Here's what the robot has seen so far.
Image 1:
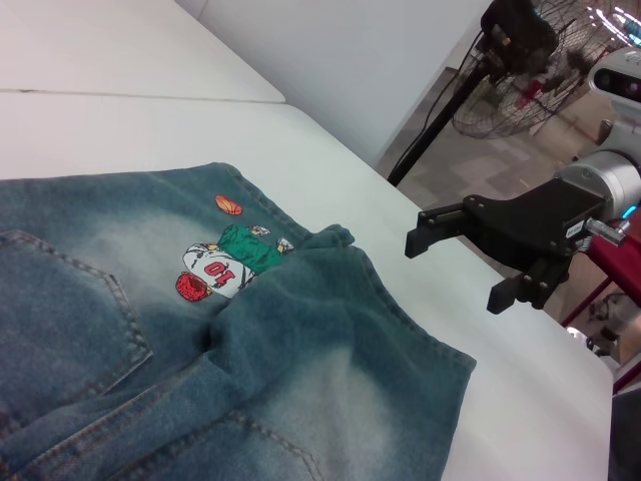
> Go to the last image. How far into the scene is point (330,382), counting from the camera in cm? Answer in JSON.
{"answer_cm": 41.6}
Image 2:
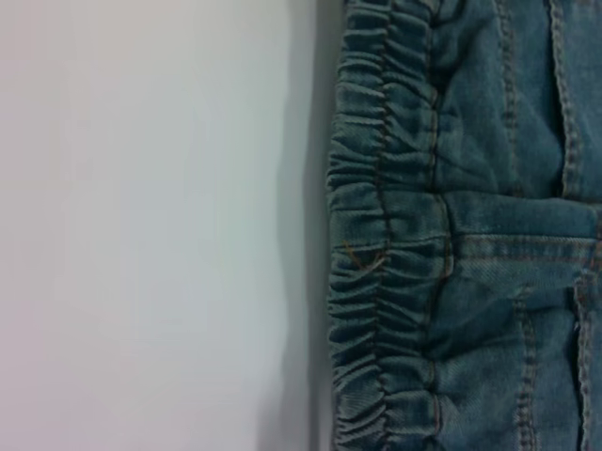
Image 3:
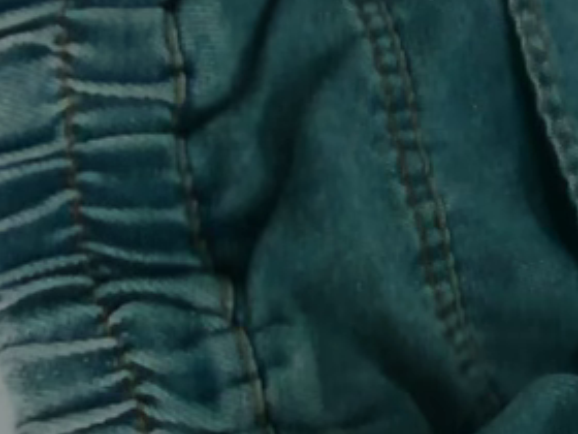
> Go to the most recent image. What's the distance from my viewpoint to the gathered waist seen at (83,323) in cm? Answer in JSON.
{"answer_cm": 20.5}
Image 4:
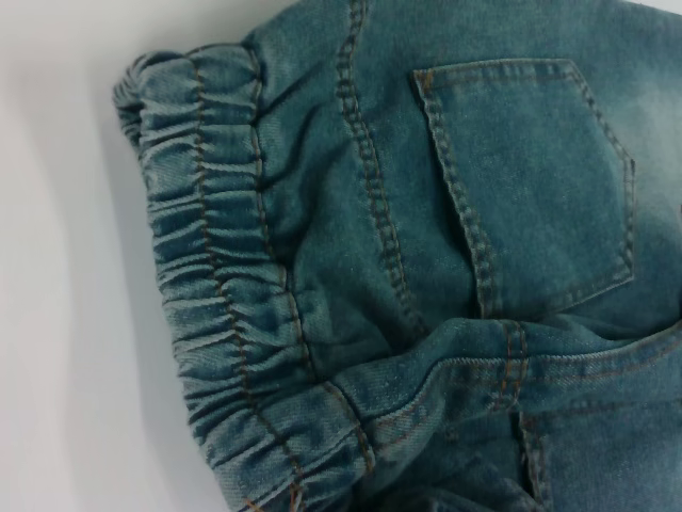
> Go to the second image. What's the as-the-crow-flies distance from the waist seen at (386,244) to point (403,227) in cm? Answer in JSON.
{"answer_cm": 0.9}
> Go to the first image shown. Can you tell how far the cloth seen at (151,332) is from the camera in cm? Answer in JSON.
{"answer_cm": 36.7}
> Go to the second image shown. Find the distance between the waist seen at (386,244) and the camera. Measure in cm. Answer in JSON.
{"answer_cm": 20.4}
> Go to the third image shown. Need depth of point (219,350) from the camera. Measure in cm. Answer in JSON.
{"answer_cm": 21.2}
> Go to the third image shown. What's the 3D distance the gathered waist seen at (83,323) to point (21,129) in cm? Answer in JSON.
{"answer_cm": 3.3}
